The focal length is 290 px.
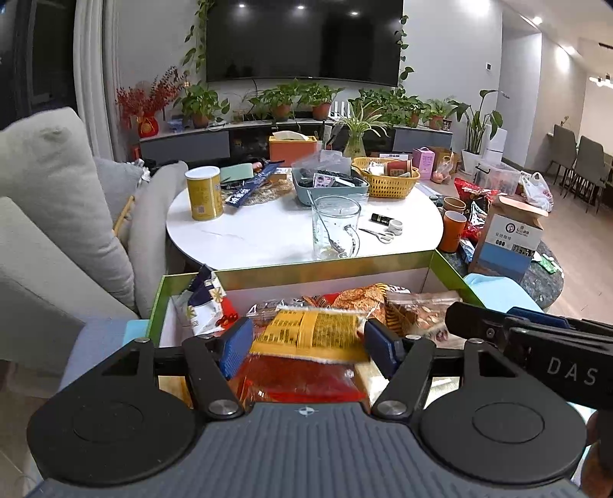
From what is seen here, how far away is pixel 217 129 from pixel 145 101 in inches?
24.04

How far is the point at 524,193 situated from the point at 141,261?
3.014 m

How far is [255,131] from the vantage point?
1.972 metres

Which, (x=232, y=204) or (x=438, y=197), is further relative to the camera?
(x=438, y=197)

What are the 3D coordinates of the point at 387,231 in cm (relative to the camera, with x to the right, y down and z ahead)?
(18.9, -6.2, 65.0)

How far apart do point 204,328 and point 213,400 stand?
17.0cm

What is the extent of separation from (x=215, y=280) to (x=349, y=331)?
140 mm

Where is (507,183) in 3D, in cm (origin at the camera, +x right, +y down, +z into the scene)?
(189.4, -70.2, 216.8)

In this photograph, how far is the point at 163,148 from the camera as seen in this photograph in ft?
5.874

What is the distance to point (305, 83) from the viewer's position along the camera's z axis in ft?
6.505

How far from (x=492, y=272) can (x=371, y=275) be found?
48.8cm

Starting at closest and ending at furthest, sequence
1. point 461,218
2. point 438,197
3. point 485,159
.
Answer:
point 461,218
point 438,197
point 485,159

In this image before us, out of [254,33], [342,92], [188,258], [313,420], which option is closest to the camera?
[313,420]

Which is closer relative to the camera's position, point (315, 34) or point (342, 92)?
point (315, 34)

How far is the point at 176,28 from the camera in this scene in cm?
145.8

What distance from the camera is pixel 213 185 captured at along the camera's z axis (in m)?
0.641

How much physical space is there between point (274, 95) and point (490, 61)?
8.386 feet

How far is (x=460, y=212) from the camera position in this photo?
75.8 centimetres

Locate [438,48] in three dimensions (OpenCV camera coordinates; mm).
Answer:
(1267, -2014, 2001)

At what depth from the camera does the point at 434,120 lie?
226.7 centimetres

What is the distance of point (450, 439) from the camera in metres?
0.046

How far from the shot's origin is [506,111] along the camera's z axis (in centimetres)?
277.8

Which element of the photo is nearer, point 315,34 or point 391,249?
point 391,249
